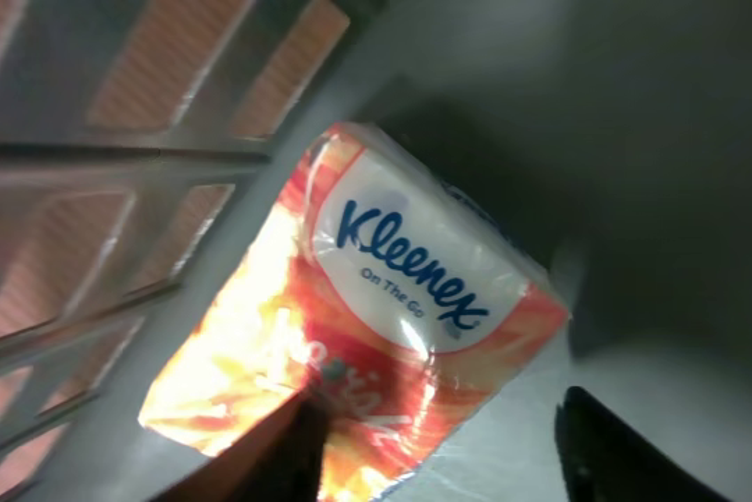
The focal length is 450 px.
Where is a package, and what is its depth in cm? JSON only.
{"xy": [383, 300], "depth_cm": 7.6}
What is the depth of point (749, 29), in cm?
8.8
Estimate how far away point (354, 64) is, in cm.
9.6
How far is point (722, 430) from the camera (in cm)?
11.0
